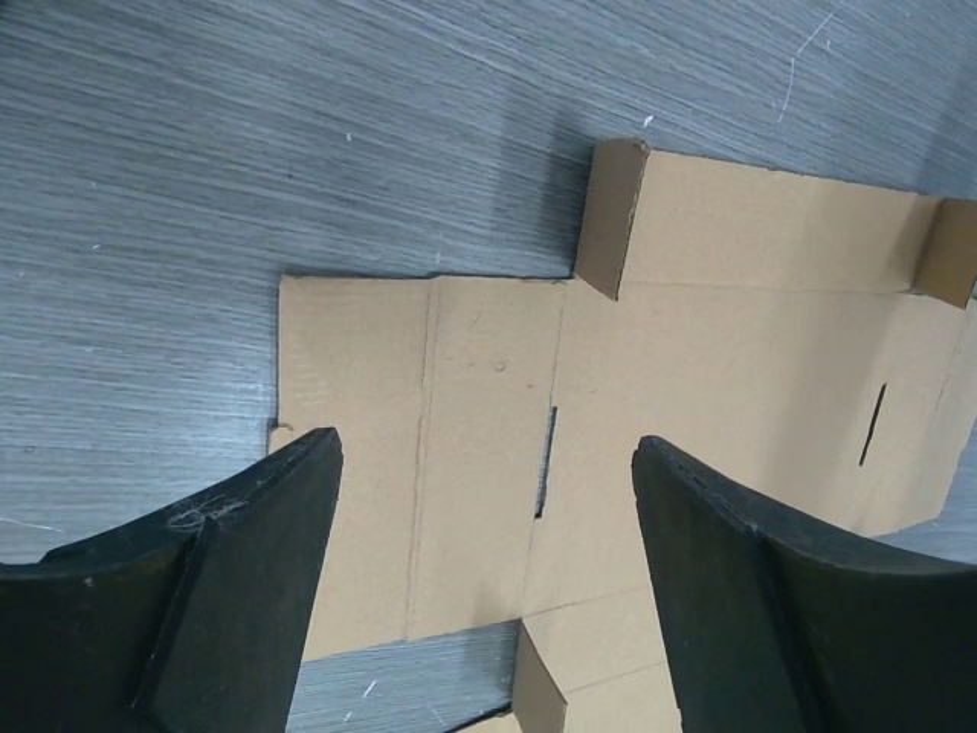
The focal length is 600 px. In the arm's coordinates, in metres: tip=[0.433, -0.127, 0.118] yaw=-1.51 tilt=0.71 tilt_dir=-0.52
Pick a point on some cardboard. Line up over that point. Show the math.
Cardboard: at (741, 319)
Going straight down, the gripper lands at: (372, 341)
Offset right in the picture ≈ 0.200 m
Offset up in the picture ≈ -0.007 m, ignoring height (the point only appears above the landing spot because of the viewpoint)
Picture right, in the arm's axes = (cos(yaw), sin(yaw)) = (cos(-1.51), sin(-1.51)) = (0.061, -0.998)
Picture up, in the arm's axes = (-sin(yaw), cos(yaw)) = (0.998, 0.061)
Move = offset right × picture right + offset up × picture up = 0.200 × (0.061, -0.998) + (-0.007) × (0.998, 0.061) = (0.005, -0.200) m
Goal = tip + move = (0.433, -0.127) + (0.005, -0.200) = (0.438, -0.327) m
Distance to move = √(0.005² + (-0.200)²) = 0.200 m
Already lined up (within 0.02 m)? 0.200 ≥ 0.02, so no
